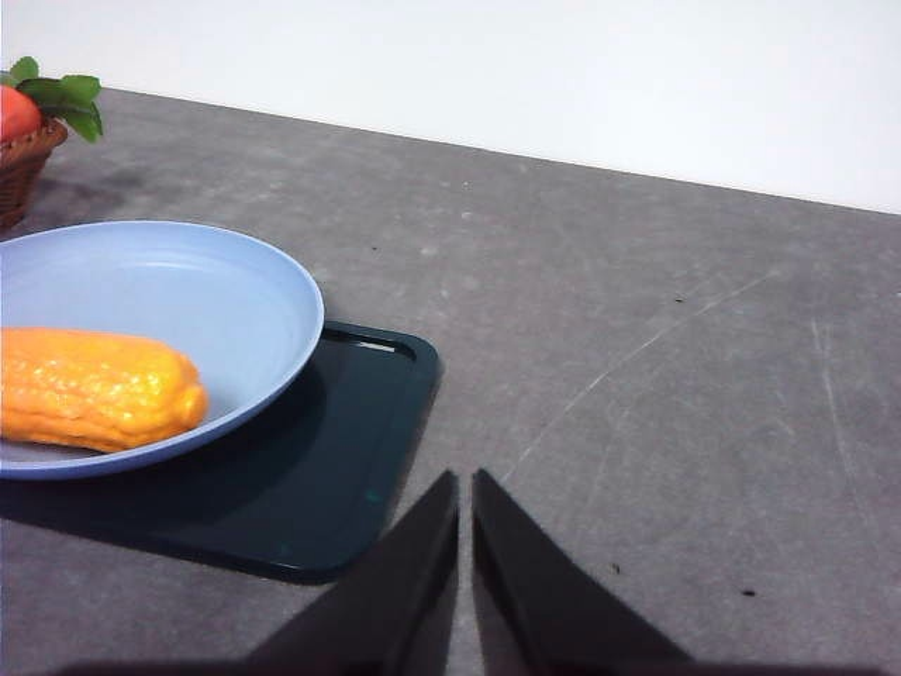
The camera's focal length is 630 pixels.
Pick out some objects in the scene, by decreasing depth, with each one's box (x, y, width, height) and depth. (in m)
1. brown wicker basket: [0, 118, 68, 112]; 0.397 m
2. red artificial fruit: [0, 84, 42, 60]; 0.395 m
3. light blue plate: [0, 221, 324, 259]; 0.360 m
4. black tray: [0, 321, 439, 262]; 0.266 m
5. yellow toy corn: [0, 327, 207, 125]; 0.244 m

